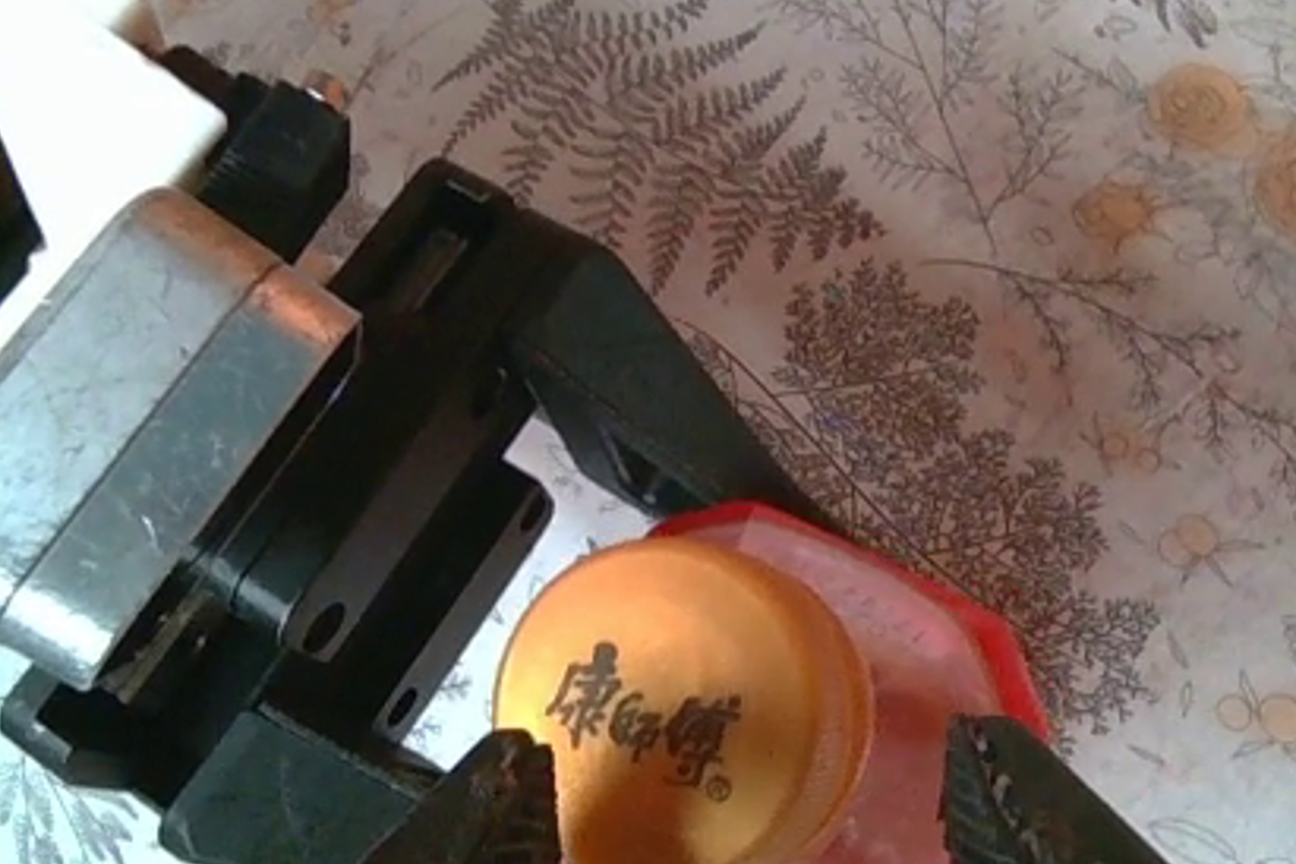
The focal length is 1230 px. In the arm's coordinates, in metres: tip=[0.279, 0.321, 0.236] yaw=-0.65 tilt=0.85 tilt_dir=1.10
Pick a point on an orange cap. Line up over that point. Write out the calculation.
Orange cap: at (695, 688)
Going straight down, the gripper lands at: (770, 786)
Gap right in the picture ≈ -0.006 m
Gap up in the picture ≈ 0.008 m
Picture right, in the arm's axes = (cos(yaw), sin(yaw)) = (cos(-0.65), sin(-0.65)) = (0.796, -0.605)
Picture up, in the arm's axes = (-sin(yaw), cos(yaw)) = (0.605, 0.796)
Move = gap right · picture right + gap up · picture up = -0.006 · (0.796, -0.605) + 0.008 · (0.605, 0.796) = (0.000, 0.010) m
Goal = tip + move = (0.279, 0.321) + (0.000, 0.010) = (0.279, 0.331) m
Length of the move = √(0.000² + 0.010²) = 0.010 m
Already lined up (within 0.02 m)? 0.010 < 0.02, so yes
